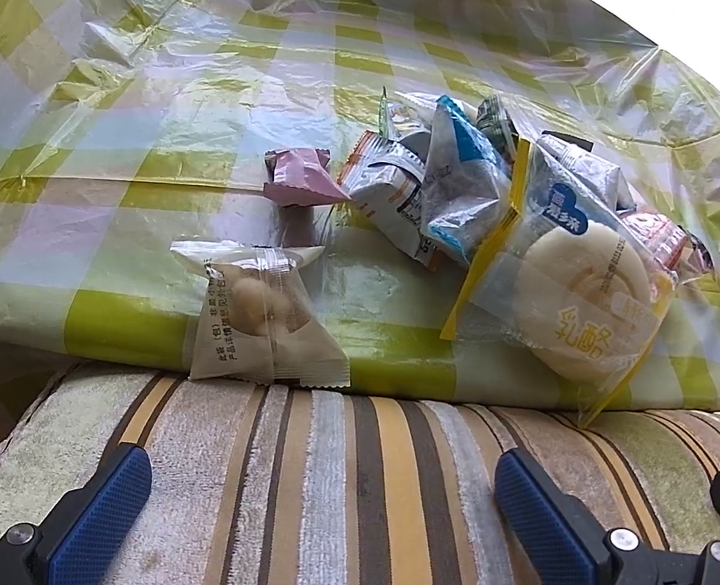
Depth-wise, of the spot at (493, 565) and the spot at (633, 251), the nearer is the spot at (493, 565).
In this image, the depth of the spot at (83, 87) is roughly 242 mm.
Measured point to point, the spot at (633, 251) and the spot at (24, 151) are 349 mm apart.
